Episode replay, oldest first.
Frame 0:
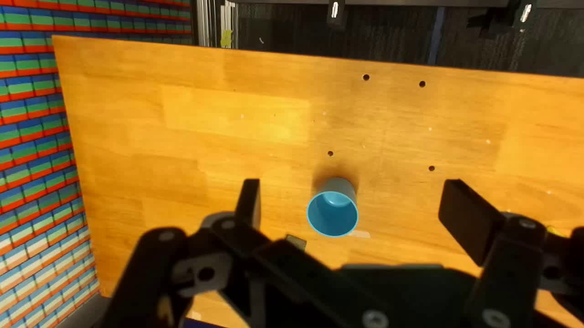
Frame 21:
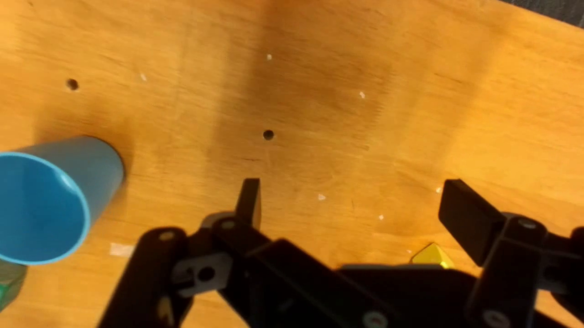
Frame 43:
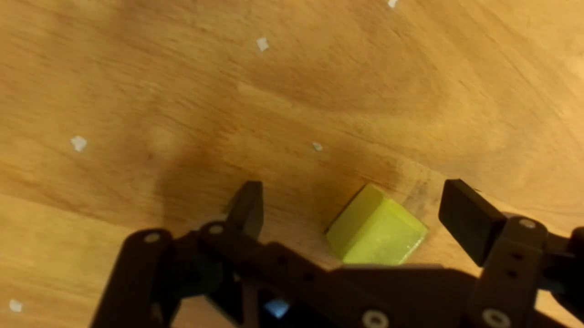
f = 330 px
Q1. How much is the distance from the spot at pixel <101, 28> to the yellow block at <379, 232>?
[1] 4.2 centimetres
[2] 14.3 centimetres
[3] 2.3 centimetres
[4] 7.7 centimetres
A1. [2]

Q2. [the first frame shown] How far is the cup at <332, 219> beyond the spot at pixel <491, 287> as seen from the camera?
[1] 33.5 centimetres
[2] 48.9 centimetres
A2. [2]

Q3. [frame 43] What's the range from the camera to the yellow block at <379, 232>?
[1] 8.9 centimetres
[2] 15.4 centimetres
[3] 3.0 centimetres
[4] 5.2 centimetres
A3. [2]

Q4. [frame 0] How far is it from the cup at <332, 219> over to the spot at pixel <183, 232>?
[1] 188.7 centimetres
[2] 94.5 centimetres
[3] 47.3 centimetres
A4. [3]

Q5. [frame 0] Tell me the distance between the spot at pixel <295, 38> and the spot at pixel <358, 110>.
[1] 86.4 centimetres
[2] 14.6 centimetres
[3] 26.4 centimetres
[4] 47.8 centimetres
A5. [1]

